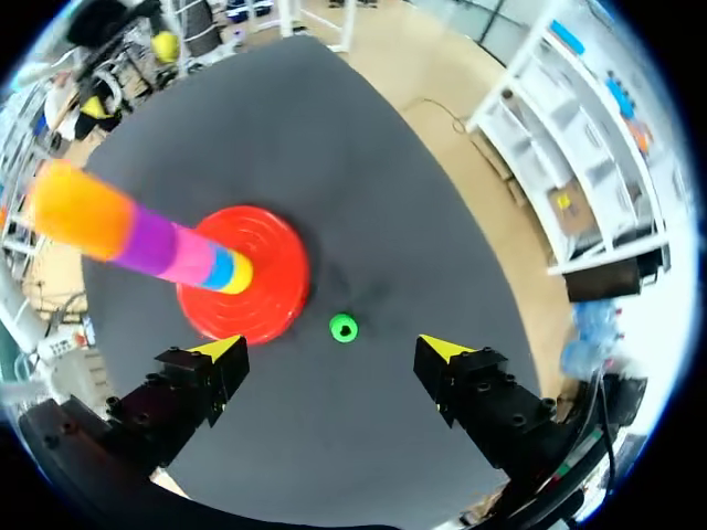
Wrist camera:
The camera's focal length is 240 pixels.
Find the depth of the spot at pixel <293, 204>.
About 29.2 cm.

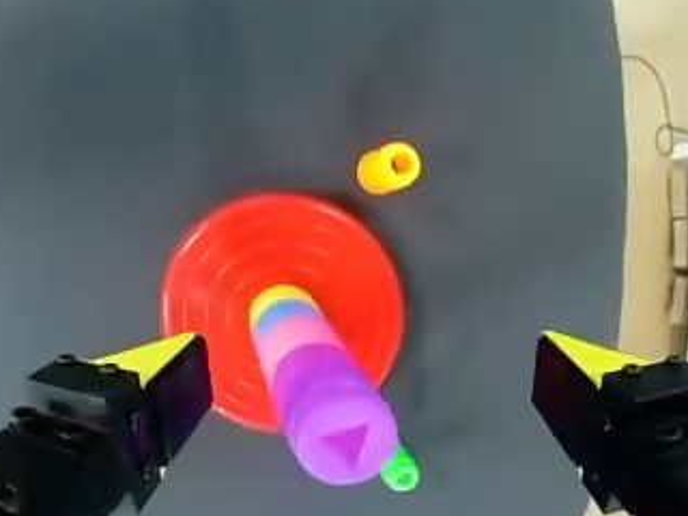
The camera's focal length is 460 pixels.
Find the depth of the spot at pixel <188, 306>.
About 29.1 cm.

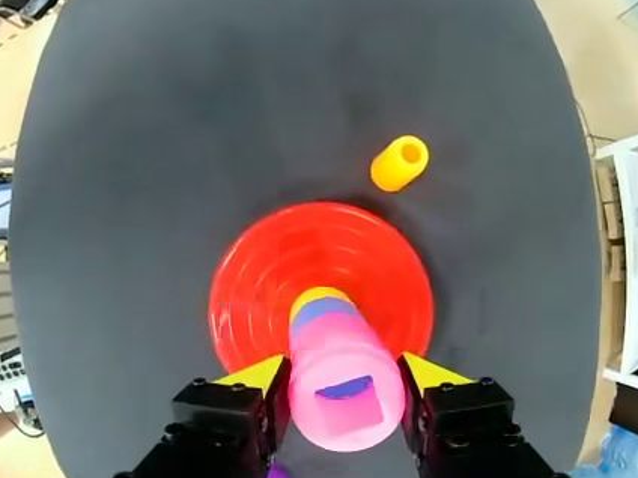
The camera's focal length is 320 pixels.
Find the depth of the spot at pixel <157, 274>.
About 24.0 cm.

